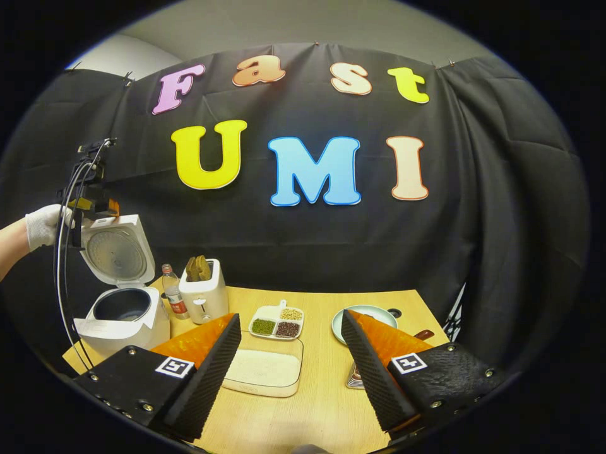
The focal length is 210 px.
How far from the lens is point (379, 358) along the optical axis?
2.89 inches

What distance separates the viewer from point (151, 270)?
1.419ft

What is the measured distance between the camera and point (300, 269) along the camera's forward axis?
2.665 ft

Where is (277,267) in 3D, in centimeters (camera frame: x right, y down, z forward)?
(-10.3, 18.6, 81.0)

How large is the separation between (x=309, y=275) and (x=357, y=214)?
0.341 metres

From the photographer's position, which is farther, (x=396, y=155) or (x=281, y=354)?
(x=396, y=155)

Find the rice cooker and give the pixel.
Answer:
(123, 314)

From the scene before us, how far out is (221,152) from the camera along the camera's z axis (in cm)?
70.2

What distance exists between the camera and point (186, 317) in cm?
50.5

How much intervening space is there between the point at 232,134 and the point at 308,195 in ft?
1.341

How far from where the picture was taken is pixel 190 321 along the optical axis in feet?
1.650

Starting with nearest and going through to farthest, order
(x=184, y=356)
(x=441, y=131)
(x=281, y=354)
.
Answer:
(x=184, y=356), (x=281, y=354), (x=441, y=131)

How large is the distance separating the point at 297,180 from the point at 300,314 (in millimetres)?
539

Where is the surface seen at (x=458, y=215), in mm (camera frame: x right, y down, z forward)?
(712, -62, 723)

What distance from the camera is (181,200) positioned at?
738 millimetres

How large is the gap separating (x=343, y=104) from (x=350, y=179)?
371 millimetres

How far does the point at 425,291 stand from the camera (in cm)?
78.8

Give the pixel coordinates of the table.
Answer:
(324, 403)

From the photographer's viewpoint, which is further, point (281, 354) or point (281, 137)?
point (281, 137)
